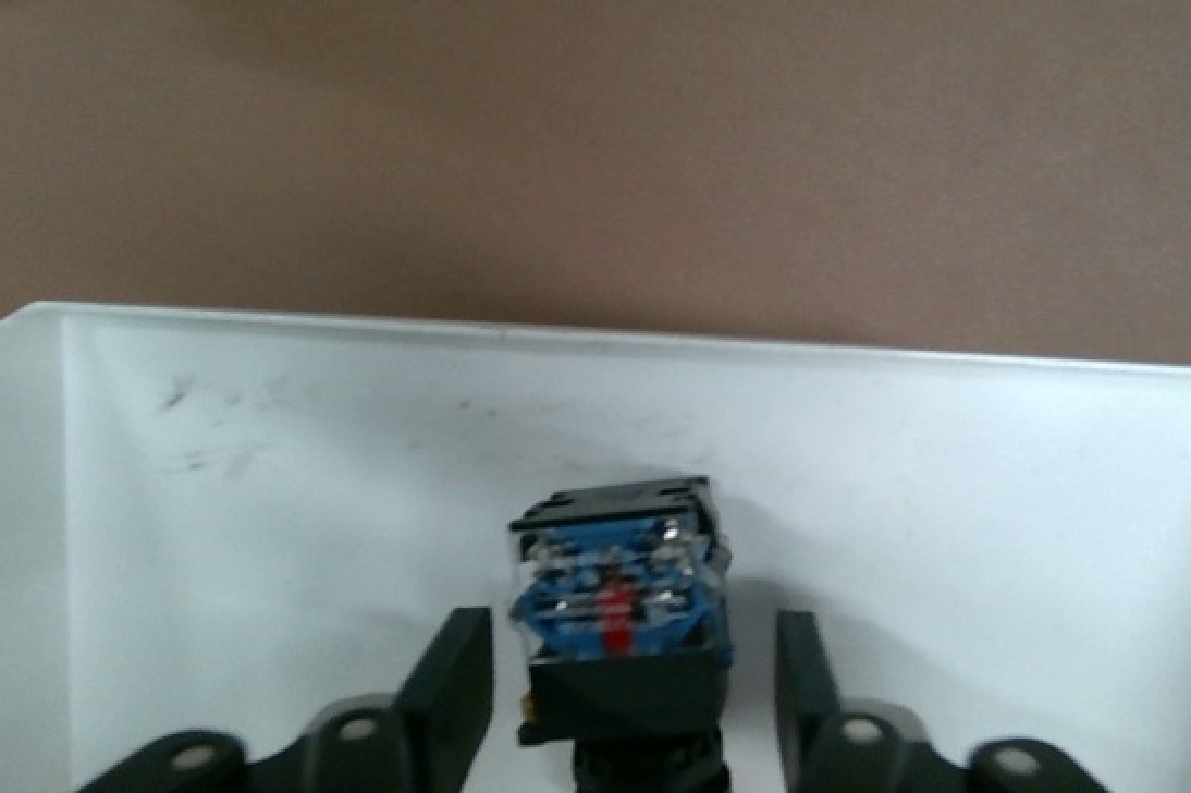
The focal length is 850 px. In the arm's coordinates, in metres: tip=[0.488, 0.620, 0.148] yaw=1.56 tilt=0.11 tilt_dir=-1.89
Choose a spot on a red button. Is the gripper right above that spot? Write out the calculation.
Red button: at (619, 656)
Where the gripper would land: (638, 652)
Error right in the image ≈ -0.002 m
Error up in the image ≈ 0.004 m
Image right, in the arm's axes = (cos(yaw), sin(yaw)) = (cos(1.56), sin(1.56)) = (0.011, 1.000)
Image up, in the arm's axes = (-sin(yaw), cos(yaw)) = (-1.000, 0.011)
Move = error right · image right + error up · image up = -0.002 · (0.011, 1.000) + 0.004 · (-1.000, 0.011) = (-0.004, -0.002) m
Goal = tip + move = (0.488, 0.620) + (-0.004, -0.002) = (0.484, 0.618) m
Distance to move = √((-0.004)² + (-0.002)²) = 0.004 m
Lined up (within 0.02 m)? 0.004 < 0.02, so yes
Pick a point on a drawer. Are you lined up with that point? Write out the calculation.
Drawer: at (316, 452)
Where the gripper would land: (638, 652)
Error right in the image ≈ -0.092 m
Error up in the image ≈ 0.029 m
Image right, in the arm's axes = (cos(yaw), sin(yaw)) = (cos(1.56), sin(1.56)) = (0.011, 1.000)
Image up, in the arm's axes = (-sin(yaw), cos(yaw)) = (-1.000, 0.011)
Move = error right · image right + error up · image up = -0.092 · (0.011, 1.000) + 0.029 · (-1.000, 0.011) = (-0.030, -0.092) m
Goal = tip + move = (0.488, 0.620) + (-0.030, -0.092) = (0.458, 0.528) m
Distance to move = √((-0.030)² + (-0.092)²) = 0.097 m
Lined up (within 0.02 m)? 0.097 ≥ 0.02, so no
